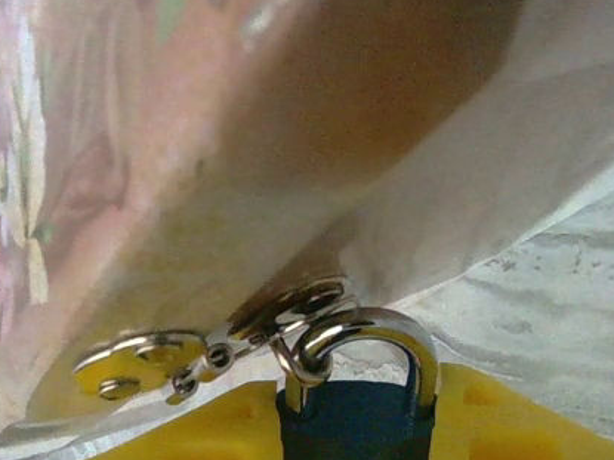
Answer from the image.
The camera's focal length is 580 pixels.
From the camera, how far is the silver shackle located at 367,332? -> ~8.0 centimeters
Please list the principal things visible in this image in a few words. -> Padlock, metal fittings, pale glossy object, yellow gripper parts, whitish surface.
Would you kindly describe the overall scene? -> A close view shows a padlock with a dark body hooked near shiny round metal fittings on a large, pale, glossy object. Yellow parts, apparently belonging to the gripper, appear on both sides of the padlock. A whitish surface with grey markings is visible at the right.
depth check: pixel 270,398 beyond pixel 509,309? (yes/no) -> no
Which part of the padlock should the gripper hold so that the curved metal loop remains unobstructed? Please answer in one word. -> Body
